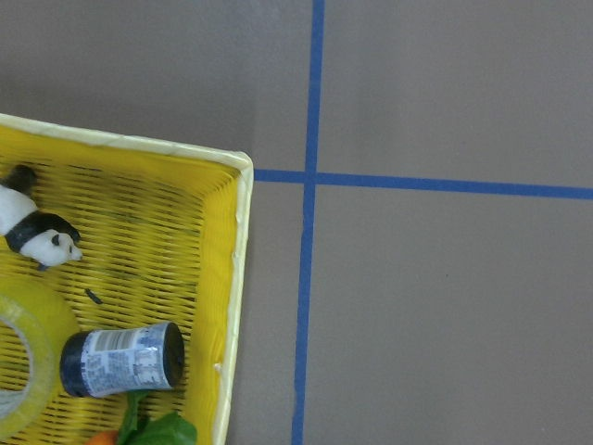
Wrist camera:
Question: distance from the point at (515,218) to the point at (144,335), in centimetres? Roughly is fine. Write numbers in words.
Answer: Thirty-three centimetres.

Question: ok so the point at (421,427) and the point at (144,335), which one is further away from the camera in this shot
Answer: The point at (421,427).

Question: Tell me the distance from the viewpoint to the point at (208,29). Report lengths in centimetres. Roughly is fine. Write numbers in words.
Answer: Thirty-six centimetres.

